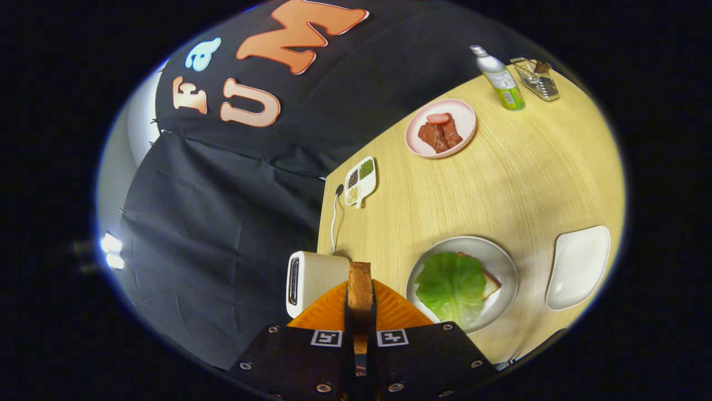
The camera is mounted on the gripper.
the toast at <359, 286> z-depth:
11.4 cm.
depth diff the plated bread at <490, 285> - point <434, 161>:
-19.6 cm.
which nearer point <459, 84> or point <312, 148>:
Point <459, 84>.
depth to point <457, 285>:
22.7 cm.
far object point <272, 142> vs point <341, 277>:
Point <272, 142>.
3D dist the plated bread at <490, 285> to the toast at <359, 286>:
21.4 cm.
